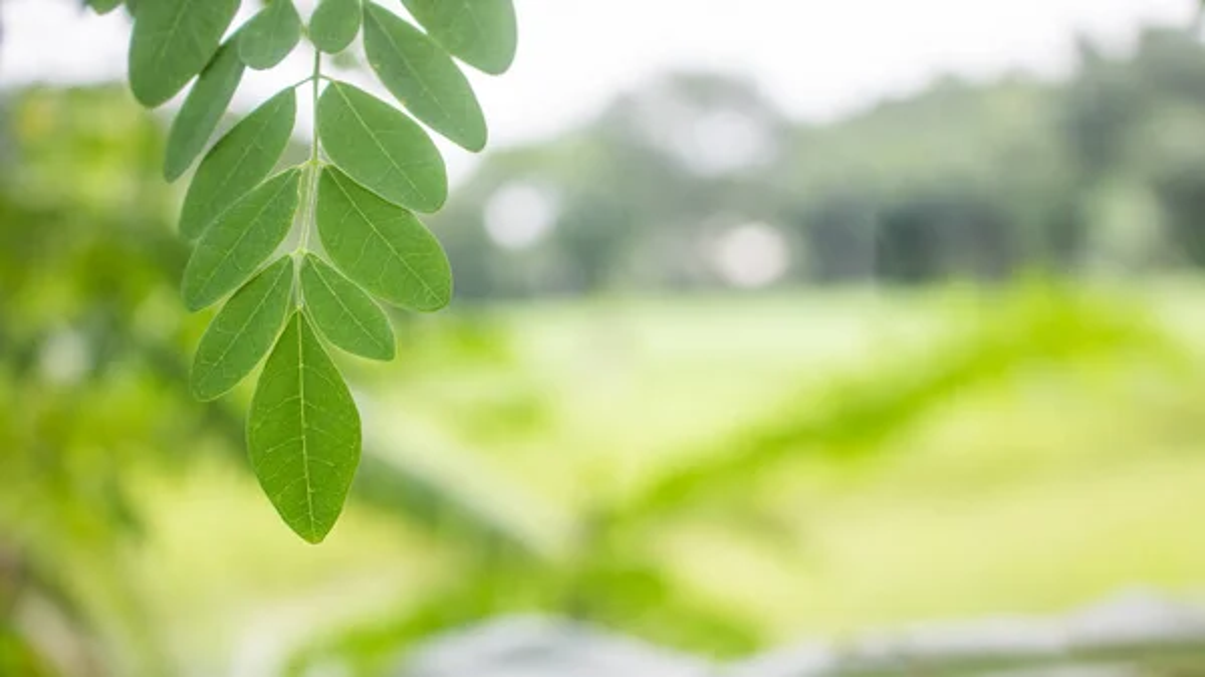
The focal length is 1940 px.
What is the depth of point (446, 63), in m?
0.204
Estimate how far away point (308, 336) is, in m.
0.192
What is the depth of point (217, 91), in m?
0.212
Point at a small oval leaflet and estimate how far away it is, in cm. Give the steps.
Pixel: (304, 432)
Edge pixels: (296, 312), (312, 541)
Apparent span = √((312 − 296)² + (541 − 312)²) = 230 px
True span ≈ 2.2 cm
Depth = focal length × true span ÷ apparent span = 1940 × 2.2 ÷ 230 = 18.6 cm
